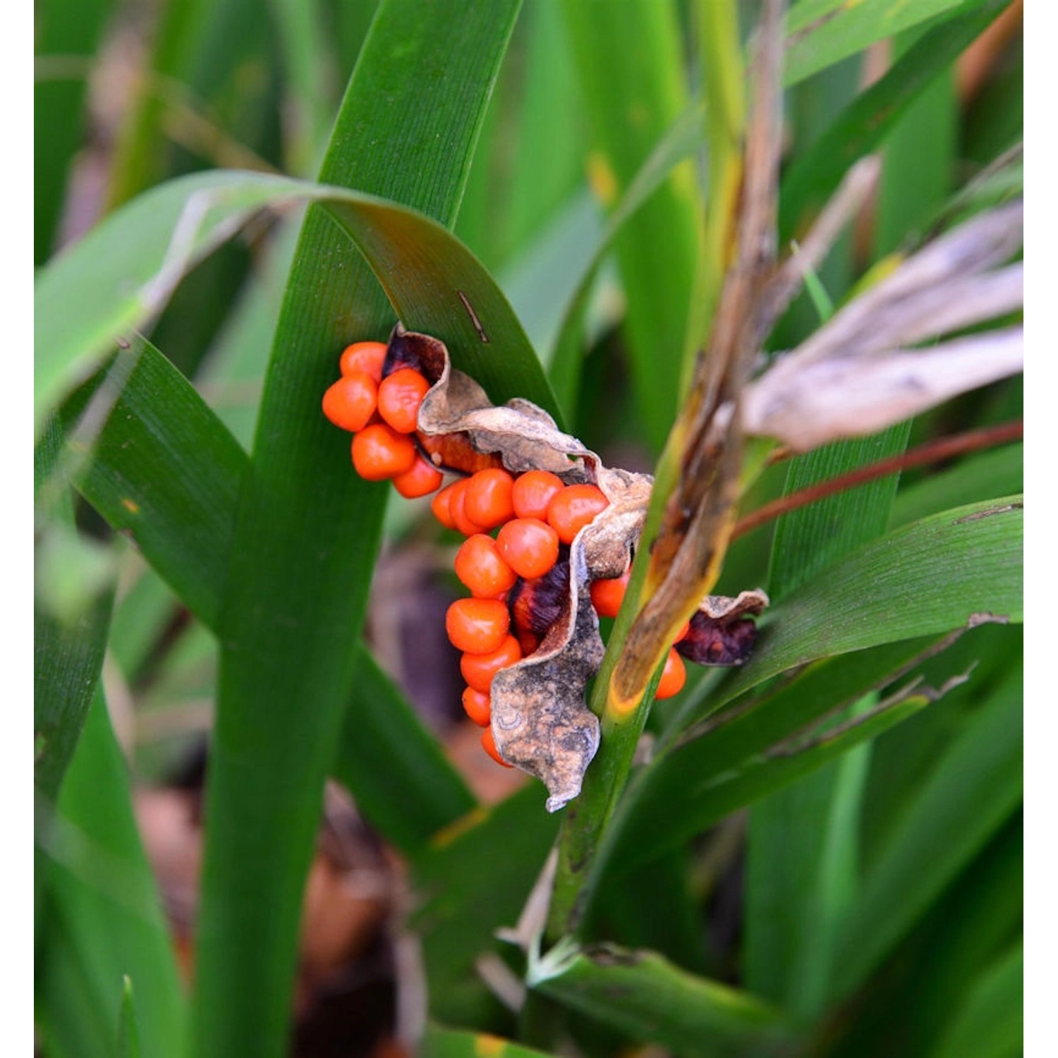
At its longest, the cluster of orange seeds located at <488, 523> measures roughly 2.2 inches.
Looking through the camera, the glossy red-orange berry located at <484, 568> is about 7.1 inches away.
